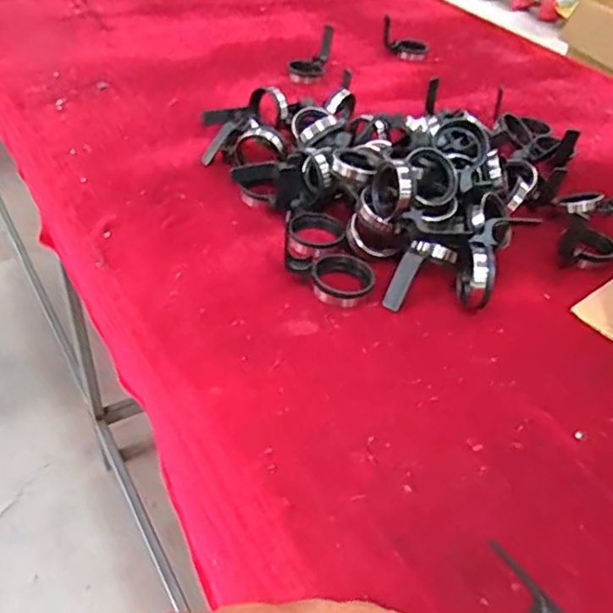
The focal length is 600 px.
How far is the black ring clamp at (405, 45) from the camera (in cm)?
126.9
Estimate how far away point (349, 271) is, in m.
0.654
